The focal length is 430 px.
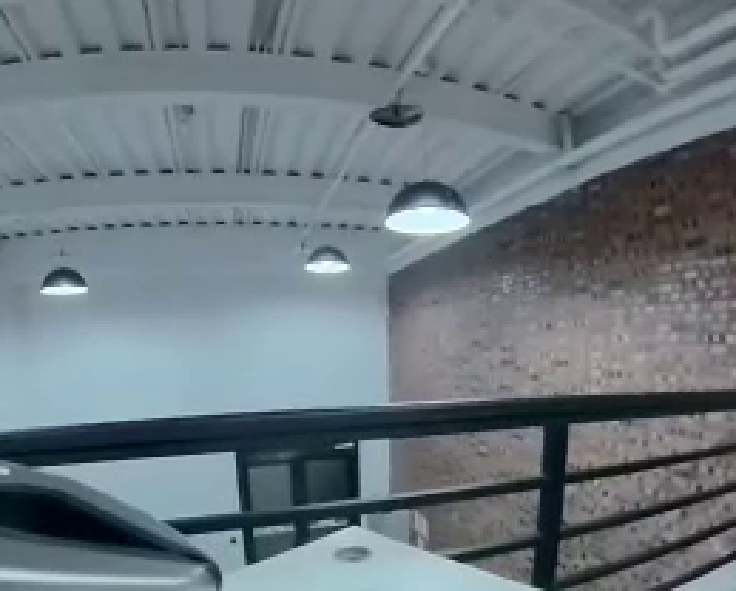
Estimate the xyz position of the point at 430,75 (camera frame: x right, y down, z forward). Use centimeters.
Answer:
(42.6, -156.2, 309.4)

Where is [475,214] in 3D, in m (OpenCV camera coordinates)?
(1.104, -0.864, 4.596)

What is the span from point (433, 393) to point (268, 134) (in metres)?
3.514

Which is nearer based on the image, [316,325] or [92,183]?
[92,183]

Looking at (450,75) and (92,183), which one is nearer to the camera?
(450,75)

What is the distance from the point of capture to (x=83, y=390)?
521.6 centimetres

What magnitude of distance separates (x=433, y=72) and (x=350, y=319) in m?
4.254

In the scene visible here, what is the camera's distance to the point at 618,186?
2.933m

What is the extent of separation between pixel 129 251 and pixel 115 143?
2502 mm

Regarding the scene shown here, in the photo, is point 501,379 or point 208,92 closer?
point 208,92

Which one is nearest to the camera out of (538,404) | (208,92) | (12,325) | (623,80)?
(538,404)

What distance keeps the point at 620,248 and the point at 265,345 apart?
4.793m

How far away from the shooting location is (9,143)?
3.211 metres

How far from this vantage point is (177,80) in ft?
8.127

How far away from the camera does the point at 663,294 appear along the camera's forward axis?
2.489m

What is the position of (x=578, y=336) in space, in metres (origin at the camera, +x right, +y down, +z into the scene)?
(1.616, 0.248, 3.177)

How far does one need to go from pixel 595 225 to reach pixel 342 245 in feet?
14.107

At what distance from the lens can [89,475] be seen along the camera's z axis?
4.871m

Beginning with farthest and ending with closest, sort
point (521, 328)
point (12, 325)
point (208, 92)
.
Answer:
point (12, 325) → point (521, 328) → point (208, 92)

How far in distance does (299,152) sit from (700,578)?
4.431 metres

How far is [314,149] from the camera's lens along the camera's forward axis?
4.236 meters

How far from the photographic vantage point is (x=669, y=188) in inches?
99.43

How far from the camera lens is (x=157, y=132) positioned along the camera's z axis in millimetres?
3621
